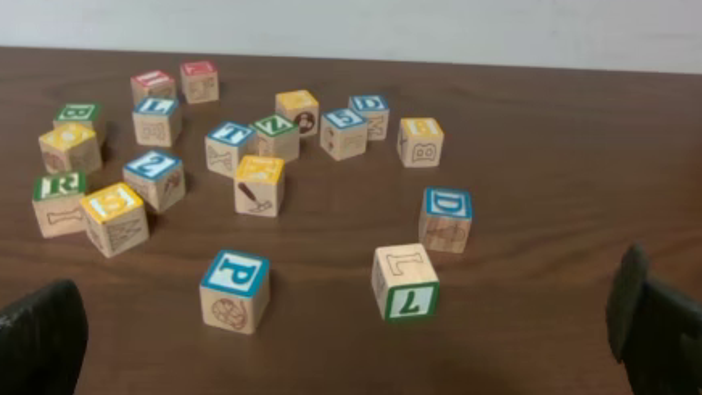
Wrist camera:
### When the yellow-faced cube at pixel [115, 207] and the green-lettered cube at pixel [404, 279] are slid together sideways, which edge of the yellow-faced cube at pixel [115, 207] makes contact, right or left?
Right.

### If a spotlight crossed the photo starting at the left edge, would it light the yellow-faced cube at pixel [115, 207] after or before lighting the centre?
Before.

